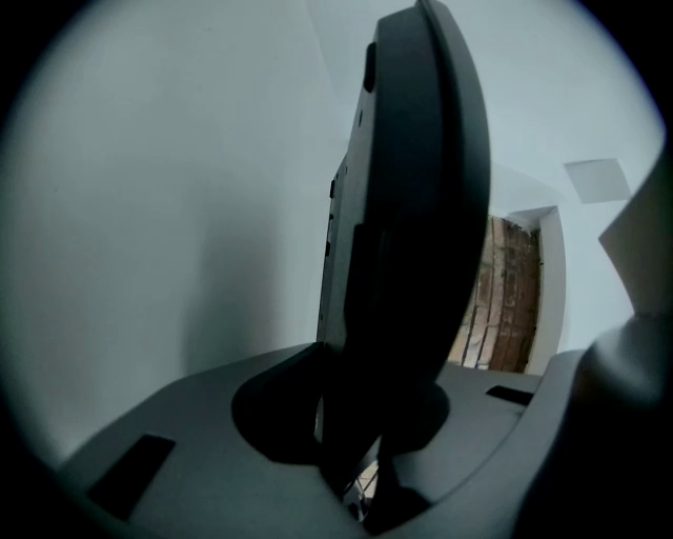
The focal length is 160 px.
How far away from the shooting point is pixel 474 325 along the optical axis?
33.3cm

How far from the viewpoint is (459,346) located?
0.336 m

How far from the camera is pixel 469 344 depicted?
33.0 centimetres

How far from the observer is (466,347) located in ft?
1.083

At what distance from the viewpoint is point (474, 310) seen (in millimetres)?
339

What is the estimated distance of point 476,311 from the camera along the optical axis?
0.337m

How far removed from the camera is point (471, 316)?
1.112 ft
